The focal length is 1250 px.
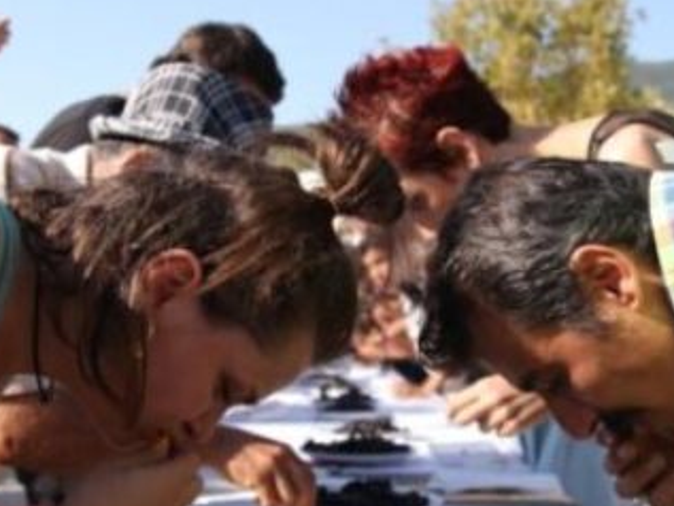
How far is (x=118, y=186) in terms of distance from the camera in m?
1.67

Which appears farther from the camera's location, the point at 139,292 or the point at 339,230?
the point at 339,230

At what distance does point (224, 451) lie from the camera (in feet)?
7.87

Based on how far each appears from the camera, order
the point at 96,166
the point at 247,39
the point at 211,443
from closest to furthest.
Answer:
the point at 211,443 → the point at 96,166 → the point at 247,39

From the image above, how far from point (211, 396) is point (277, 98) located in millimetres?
2507

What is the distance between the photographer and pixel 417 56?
345 centimetres

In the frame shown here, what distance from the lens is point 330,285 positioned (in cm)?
177

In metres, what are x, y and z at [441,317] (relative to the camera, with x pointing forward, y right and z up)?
(1.84, 0.15, -0.09)

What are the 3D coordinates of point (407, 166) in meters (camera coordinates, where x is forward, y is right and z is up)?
(3.35, 0.19, 0.23)

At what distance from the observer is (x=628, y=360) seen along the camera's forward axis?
1.67m

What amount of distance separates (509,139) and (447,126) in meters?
0.29

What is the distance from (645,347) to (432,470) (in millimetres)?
2011

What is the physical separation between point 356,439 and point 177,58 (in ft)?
4.20

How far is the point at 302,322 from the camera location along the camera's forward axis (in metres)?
1.74

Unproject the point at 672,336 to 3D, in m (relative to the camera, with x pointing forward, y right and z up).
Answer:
(1.64, 0.43, -0.11)

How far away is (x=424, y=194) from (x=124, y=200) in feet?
5.84

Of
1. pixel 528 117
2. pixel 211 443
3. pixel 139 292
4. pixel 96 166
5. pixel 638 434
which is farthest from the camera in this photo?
pixel 528 117

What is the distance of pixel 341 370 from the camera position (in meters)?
6.85

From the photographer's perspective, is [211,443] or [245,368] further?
[211,443]

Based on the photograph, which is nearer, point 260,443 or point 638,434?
point 638,434

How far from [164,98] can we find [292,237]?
1811 mm

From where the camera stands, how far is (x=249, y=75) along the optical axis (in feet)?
12.5

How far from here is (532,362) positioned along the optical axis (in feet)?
5.70
